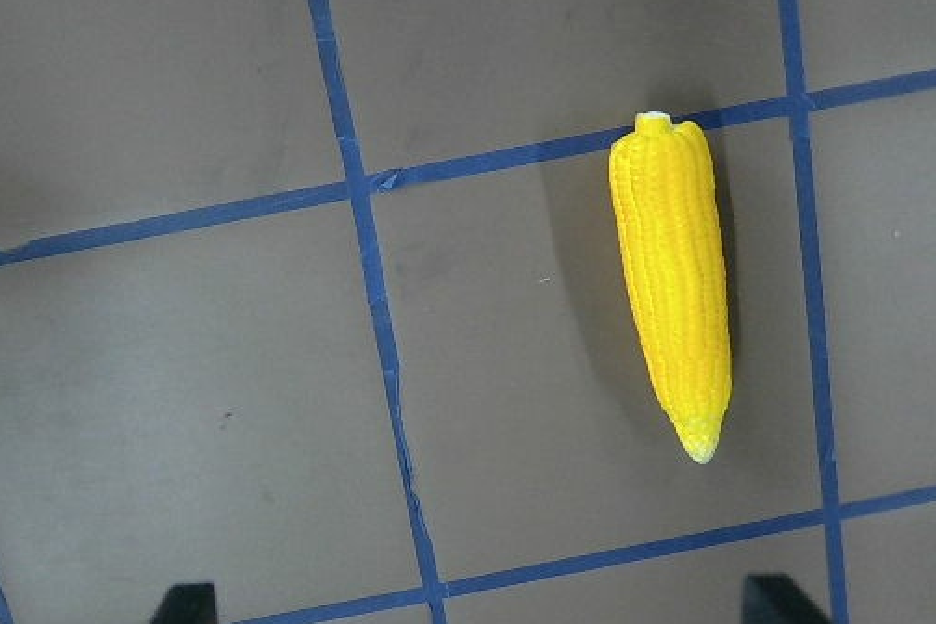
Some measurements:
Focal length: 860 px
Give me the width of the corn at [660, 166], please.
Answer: Close to 0.048 m.
